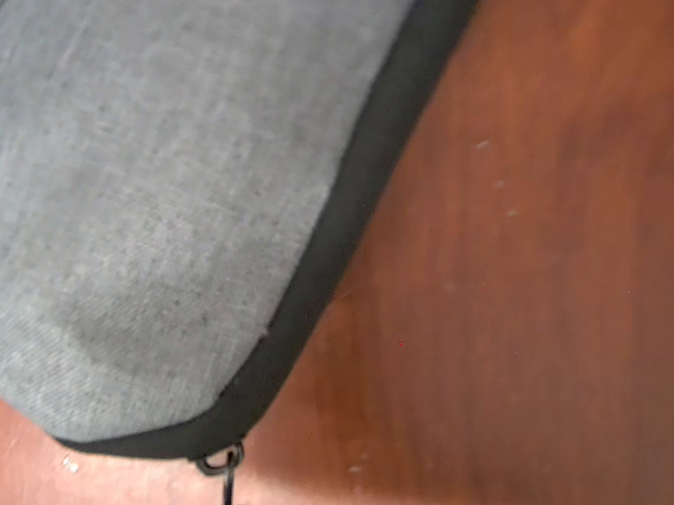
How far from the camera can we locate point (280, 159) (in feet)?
0.312

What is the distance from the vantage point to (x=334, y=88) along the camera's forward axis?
0.332 feet

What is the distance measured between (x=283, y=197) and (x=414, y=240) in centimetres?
4.1

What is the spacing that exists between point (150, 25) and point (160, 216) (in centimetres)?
3.6

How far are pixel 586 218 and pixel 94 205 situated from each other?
0.113m

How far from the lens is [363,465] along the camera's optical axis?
0.125 metres

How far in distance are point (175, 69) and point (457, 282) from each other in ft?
0.269

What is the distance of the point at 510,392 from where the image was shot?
12.6 centimetres

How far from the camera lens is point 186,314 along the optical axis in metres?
0.091

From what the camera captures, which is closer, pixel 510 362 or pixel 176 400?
pixel 176 400

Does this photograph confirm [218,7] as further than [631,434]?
No

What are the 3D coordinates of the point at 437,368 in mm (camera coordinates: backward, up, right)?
(-125, -28, 24)

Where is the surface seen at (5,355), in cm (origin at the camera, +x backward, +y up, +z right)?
(-8.5, -2.1, -7.1)

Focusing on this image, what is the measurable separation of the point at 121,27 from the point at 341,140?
0.050 m

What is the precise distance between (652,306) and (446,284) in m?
0.046

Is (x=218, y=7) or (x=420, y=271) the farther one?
(x=420, y=271)

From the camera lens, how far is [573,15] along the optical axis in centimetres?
12.4

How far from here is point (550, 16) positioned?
12.3 cm

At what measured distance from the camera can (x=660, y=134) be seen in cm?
12.5

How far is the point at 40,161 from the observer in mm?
84

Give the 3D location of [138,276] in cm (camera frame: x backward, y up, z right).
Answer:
(-8.7, -0.5, -4.1)
